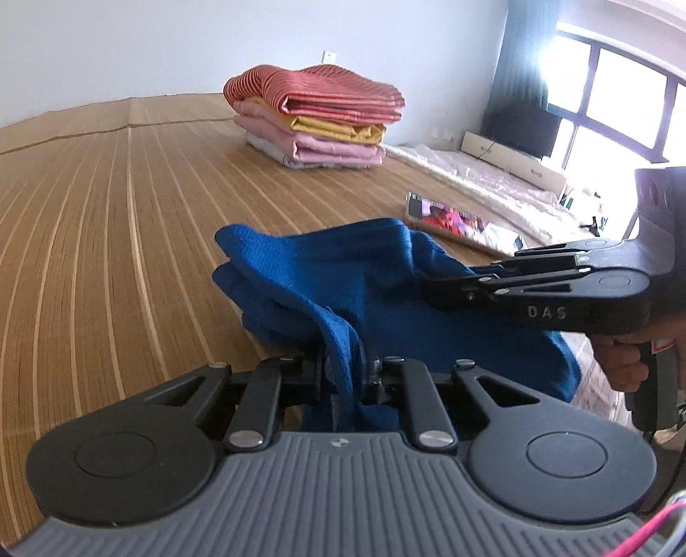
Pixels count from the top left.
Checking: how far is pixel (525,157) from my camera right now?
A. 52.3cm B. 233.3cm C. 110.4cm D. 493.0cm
B
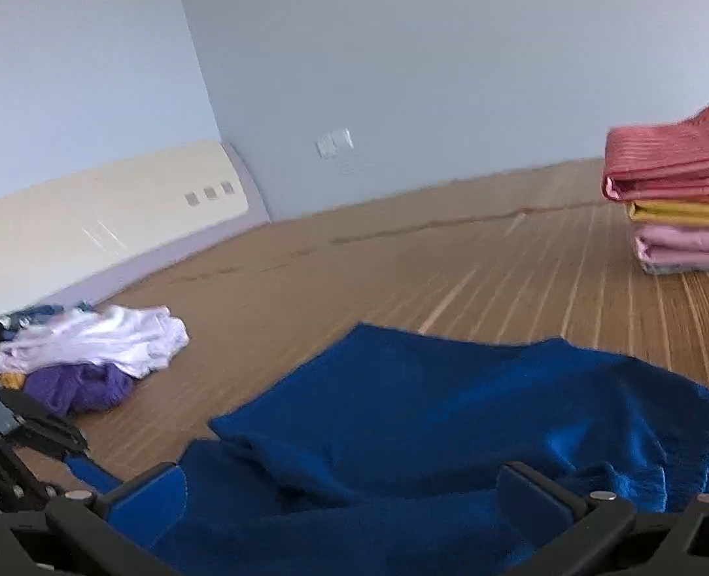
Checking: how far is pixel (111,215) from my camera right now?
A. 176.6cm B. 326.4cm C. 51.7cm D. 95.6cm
A
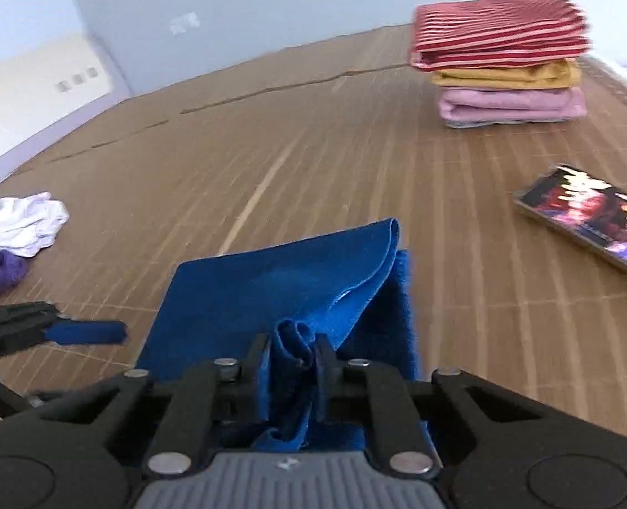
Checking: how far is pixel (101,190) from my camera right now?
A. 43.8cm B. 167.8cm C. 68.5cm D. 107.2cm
C
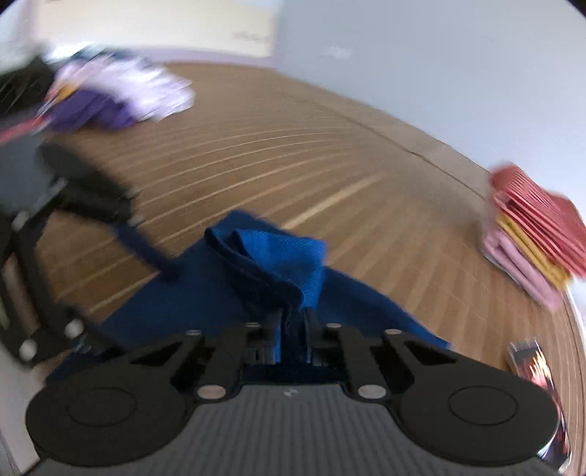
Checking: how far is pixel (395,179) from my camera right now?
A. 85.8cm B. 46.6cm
B
